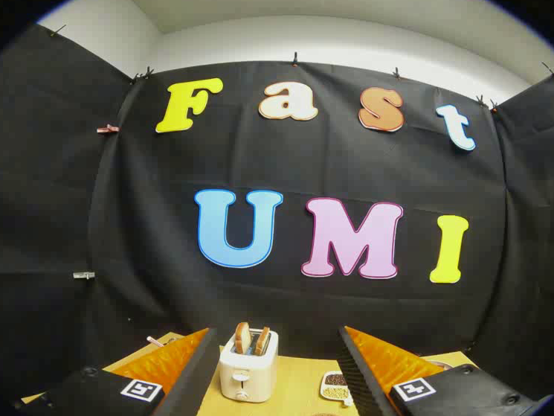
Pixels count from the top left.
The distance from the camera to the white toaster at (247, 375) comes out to 15.0 in.
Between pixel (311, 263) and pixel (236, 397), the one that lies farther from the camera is pixel (311, 263).
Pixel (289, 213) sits 31.8 in from the camera.
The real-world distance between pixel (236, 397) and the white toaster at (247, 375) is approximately 3.5 in.
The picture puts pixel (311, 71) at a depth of 36.5 in.
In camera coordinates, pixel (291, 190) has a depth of 32.4 in.
